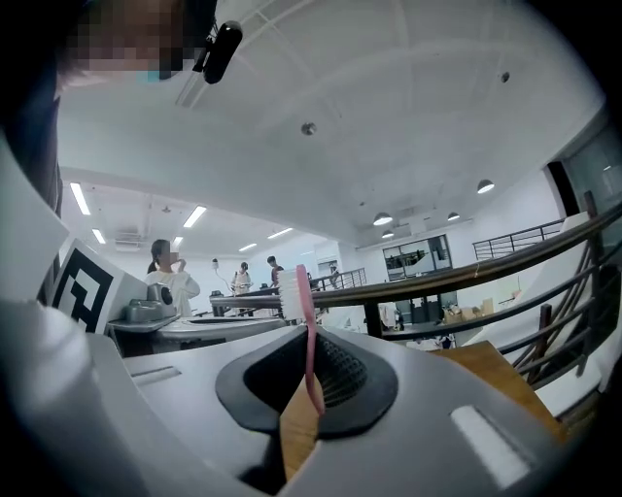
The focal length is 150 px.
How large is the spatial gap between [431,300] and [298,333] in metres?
6.999

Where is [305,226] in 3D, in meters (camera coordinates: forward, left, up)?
(3.203, 0.125, 0.515)

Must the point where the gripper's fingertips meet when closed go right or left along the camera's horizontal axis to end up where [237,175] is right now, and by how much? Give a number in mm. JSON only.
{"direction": "left", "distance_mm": 1085}

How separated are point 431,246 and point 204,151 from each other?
25.677 feet

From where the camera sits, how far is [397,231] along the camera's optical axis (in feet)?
19.439

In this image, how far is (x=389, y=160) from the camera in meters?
2.837

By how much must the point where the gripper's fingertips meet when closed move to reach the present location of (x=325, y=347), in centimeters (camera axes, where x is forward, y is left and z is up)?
(-2.5, -1.6, -0.8)

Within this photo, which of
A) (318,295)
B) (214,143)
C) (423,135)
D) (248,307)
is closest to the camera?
(318,295)

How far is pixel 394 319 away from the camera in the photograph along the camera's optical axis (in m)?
5.485

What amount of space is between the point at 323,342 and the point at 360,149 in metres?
3.391

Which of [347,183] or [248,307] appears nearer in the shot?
[248,307]

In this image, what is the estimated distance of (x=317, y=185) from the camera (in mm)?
3470

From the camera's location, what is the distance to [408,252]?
5949mm

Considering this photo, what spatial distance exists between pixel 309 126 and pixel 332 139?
1.038m

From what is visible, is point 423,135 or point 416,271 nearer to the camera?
point 423,135

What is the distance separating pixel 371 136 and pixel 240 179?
2482 millimetres

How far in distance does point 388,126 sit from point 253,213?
9.421ft

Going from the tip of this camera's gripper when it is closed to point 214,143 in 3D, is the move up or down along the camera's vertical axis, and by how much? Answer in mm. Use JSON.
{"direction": "up", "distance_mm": 1557}

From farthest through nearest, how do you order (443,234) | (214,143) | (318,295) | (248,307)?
1. (443,234)
2. (214,143)
3. (248,307)
4. (318,295)

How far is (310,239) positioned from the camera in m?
5.709

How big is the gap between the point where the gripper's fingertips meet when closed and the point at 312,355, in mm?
28

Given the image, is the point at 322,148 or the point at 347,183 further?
the point at 347,183

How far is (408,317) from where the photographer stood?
516.2 cm

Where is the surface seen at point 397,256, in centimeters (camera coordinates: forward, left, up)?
(620.8, -400.5, -31.4)

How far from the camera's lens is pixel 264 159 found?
225.9 cm

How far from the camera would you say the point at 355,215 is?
5024 mm

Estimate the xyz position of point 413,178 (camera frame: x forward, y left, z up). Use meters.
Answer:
(3.357, -2.840, 2.003)
